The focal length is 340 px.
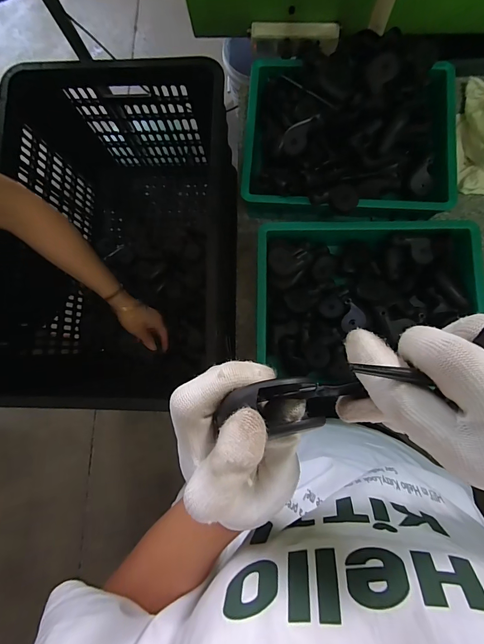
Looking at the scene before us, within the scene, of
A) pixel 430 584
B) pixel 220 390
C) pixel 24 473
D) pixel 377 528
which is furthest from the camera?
pixel 24 473

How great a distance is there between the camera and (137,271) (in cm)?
72.7

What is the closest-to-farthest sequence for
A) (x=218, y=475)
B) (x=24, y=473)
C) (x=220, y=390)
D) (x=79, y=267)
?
(x=218, y=475) < (x=220, y=390) < (x=79, y=267) < (x=24, y=473)

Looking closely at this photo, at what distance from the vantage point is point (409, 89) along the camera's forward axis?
1.687 feet

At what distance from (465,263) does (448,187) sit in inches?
4.97

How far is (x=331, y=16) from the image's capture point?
1.941 feet

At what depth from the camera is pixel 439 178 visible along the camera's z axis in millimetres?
527

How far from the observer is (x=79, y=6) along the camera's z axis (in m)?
1.42

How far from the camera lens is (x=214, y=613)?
215 millimetres

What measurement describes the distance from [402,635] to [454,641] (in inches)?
0.97

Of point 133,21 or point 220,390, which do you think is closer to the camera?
point 220,390

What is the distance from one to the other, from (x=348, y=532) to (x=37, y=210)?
1.717ft

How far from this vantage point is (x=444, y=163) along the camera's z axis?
52.3cm

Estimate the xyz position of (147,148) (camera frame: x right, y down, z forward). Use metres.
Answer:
(-0.208, -0.384, 0.714)

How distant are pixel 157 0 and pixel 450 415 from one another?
81.46 inches

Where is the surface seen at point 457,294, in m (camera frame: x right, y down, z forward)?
(0.331, -0.045, 0.511)

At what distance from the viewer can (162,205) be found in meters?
0.78

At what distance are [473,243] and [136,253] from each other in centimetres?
62.7

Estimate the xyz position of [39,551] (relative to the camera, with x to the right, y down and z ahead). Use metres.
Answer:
(-0.770, 0.867, 1.338)

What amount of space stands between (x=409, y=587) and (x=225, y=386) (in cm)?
16.7

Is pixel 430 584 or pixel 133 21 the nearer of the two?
pixel 430 584

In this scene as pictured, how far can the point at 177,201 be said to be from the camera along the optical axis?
78.6cm
